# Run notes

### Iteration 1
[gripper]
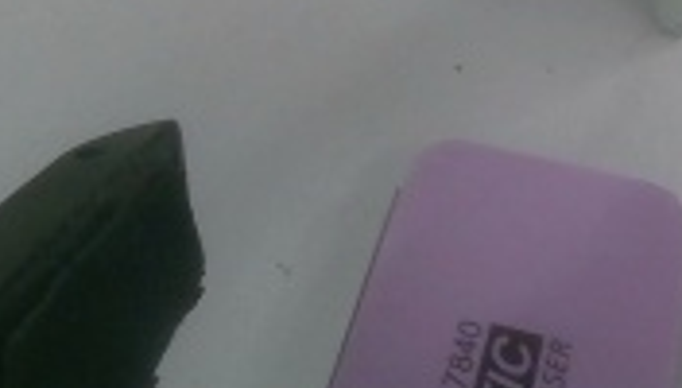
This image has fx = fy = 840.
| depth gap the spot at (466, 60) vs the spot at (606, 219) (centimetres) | 5.3 |

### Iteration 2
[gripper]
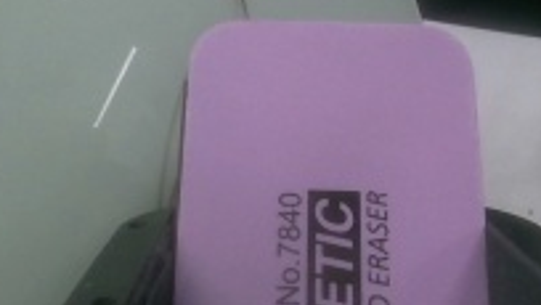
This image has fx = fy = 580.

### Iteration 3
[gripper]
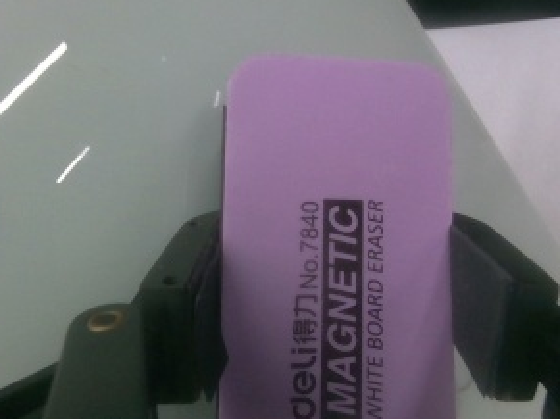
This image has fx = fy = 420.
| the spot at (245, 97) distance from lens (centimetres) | 8.5 |
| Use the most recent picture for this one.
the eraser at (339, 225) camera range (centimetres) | 8.2 |
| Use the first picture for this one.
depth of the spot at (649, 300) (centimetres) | 13.1 |

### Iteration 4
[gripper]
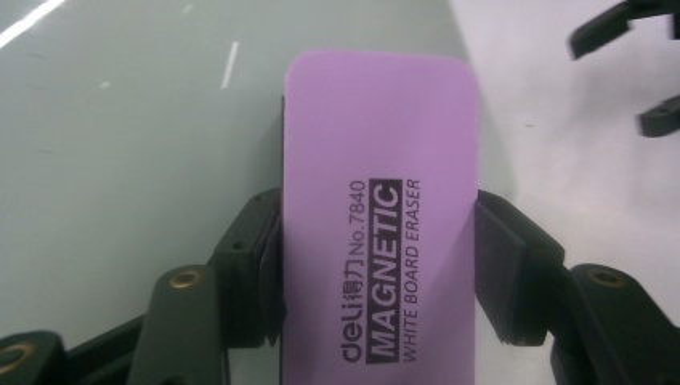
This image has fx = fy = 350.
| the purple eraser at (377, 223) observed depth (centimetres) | 7.7 |
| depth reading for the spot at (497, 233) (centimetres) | 7.3 |
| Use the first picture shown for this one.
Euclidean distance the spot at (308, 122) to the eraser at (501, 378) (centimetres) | 8.0 |
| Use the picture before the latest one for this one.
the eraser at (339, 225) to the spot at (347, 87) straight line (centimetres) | 2.9 |
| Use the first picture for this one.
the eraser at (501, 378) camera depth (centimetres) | 12.8 |
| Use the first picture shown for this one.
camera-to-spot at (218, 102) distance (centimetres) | 19.3 |
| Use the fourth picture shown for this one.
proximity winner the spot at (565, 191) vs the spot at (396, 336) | spot at (396, 336) |
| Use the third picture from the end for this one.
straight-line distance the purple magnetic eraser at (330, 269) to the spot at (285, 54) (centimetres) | 3.4 |
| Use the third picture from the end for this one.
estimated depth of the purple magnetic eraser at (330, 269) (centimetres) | 8.1 |
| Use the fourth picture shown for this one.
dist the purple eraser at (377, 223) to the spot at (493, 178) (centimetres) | 23.5 |
